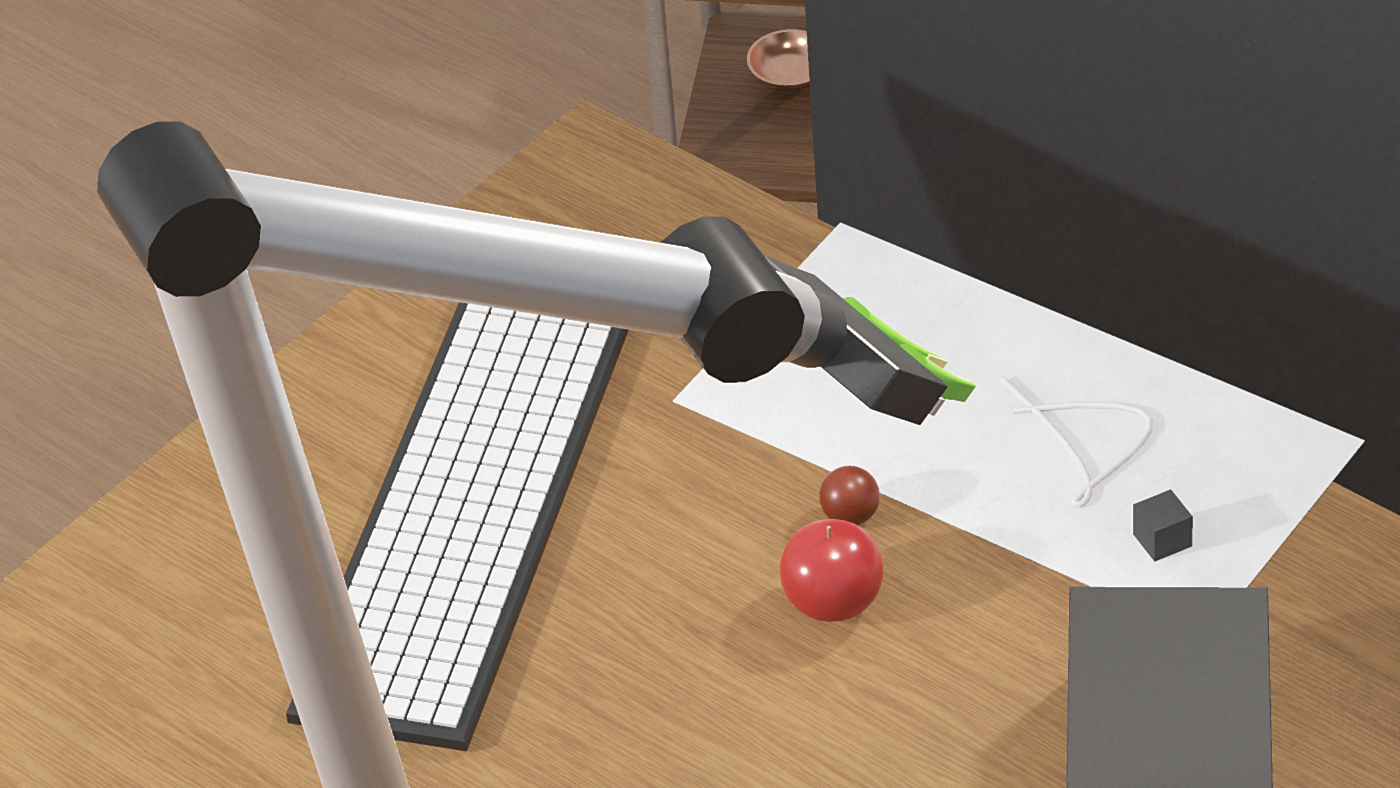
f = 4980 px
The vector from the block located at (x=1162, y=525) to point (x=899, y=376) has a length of 0.59 metres.
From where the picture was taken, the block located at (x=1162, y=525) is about 3.49 metres away.
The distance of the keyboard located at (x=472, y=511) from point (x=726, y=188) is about 0.39 metres.
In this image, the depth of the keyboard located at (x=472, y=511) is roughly 3.56 metres.
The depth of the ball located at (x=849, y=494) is 3.52 metres.
